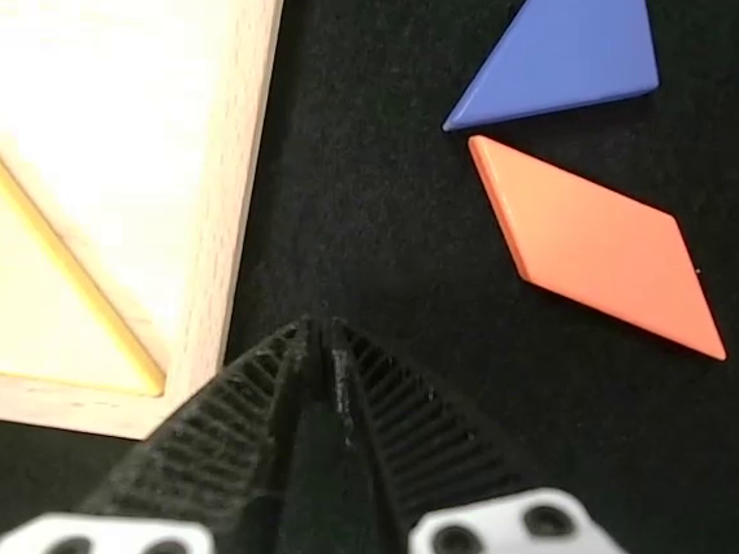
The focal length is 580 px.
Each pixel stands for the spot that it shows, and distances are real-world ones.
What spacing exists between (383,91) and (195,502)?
97 mm

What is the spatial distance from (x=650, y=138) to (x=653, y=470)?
0.08 meters

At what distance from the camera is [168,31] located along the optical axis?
135 millimetres

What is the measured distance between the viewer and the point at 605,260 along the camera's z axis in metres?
0.13

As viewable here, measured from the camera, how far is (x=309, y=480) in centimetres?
14.2

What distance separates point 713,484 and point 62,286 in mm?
162

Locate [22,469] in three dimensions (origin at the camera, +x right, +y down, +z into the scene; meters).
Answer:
(-0.081, 0.045, 0.140)

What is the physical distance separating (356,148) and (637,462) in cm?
10.3

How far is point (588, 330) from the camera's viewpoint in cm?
14.2

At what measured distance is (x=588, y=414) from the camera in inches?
5.62

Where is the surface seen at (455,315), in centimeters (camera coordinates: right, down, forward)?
(2.1, 0.9, 14.1)

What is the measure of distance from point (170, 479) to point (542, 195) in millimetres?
95

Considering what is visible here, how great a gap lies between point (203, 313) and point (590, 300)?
0.09 m

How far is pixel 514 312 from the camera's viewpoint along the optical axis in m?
0.14

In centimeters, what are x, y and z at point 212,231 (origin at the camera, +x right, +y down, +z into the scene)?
(-3.6, -1.0, 13.4)

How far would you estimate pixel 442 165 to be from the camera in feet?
0.46

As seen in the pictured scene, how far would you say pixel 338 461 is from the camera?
14.2cm

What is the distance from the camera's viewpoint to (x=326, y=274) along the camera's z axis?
140mm
